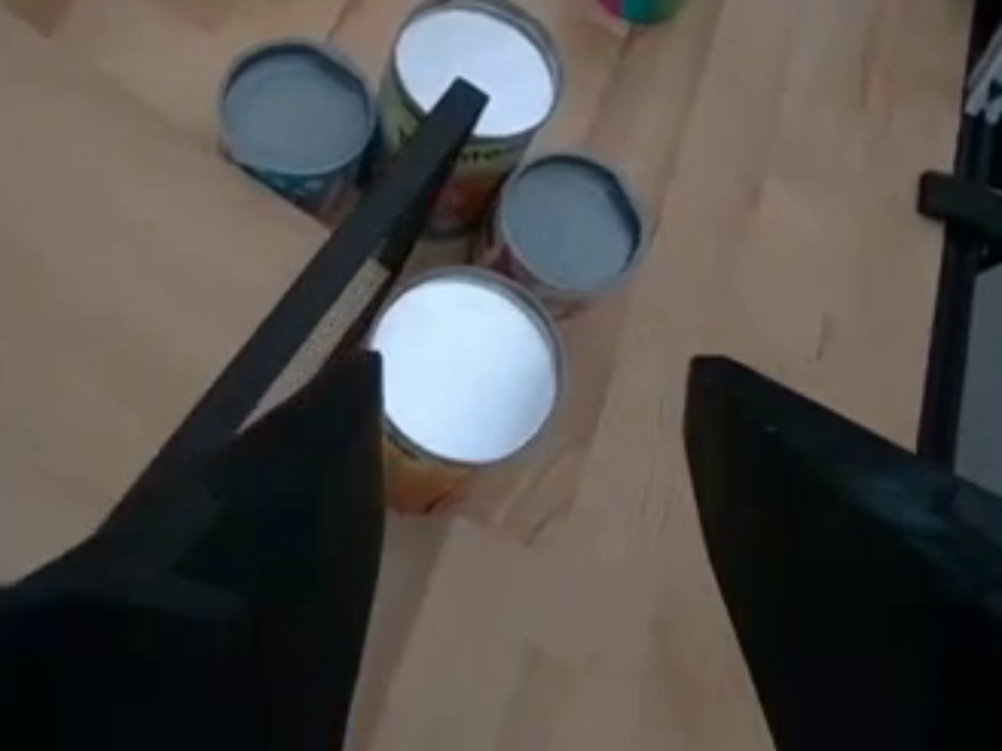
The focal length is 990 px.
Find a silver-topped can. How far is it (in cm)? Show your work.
Pixel: (300, 108)
Opposite edges: (229, 70), (361, 158)
Apparent span = sqrt((361 - 229)^2 + (158 - 70)^2) = 159 px
True span: about 6.6 cm
Depth = focal length * true span / apparent span = 990 * 6.6 / 159 = 41.1 cm
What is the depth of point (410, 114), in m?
0.377
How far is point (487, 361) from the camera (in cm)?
33.4
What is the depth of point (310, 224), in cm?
39.7
